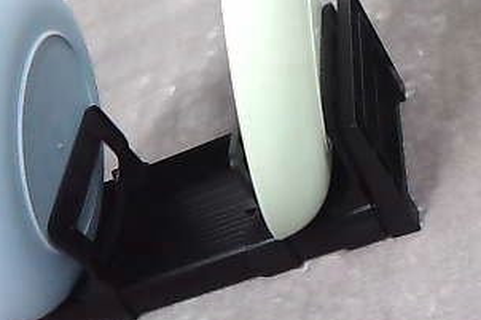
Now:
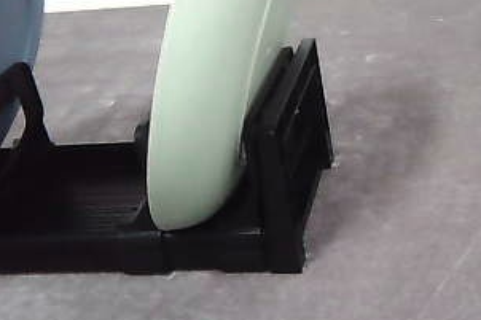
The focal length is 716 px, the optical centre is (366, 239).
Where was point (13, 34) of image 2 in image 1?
[74, 88]
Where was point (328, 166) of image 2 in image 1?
[403, 97]
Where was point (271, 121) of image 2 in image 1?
[349, 114]
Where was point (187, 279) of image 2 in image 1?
[320, 266]
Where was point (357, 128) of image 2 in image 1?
[415, 41]
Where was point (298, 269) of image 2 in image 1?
[417, 227]
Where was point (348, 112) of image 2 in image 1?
[399, 24]
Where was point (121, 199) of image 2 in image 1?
[230, 198]
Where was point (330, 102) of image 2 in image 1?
[377, 20]
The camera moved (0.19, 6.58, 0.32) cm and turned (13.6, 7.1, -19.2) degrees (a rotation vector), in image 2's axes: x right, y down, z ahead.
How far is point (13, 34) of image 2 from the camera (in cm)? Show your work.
Same point in image 1: (74, 88)
Lens distortion: small
Without the rotation = (74, 88) rotated by (-13.6, -7.1, 19.2) degrees = (20, 150)
Disparity in y = 150 - 34 = 116 px
Pixels from centre = 150 - 239 = -89 px
Depth = (focal length * move down - pixels from centre * move ahead) / disparity = (716 * 6.58 - (-89) * 0.32) / 116 = (4711.28 - (-28.48)) / 116 = 4739.76 / 116 = 40.9 cm
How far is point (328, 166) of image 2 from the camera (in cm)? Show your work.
Same point in image 1: (403, 97)
Lens distortion: small
Without the rotation = (403, 97) rotated by (-13.6, -7.1, 19.2) degrees = (331, 271)
Disparity in y = 271 - 166 = 105 px
Pixels from centre = 271 - 239 = 32 px
Depth = (focal length * move down - pixels from centre * move ahead) / disparity = (716 * 6.58 - 32 * 0.32) / 105 = (4711.28 - 10.24) / 105 = 4701.04 / 105 = 44.8 cm
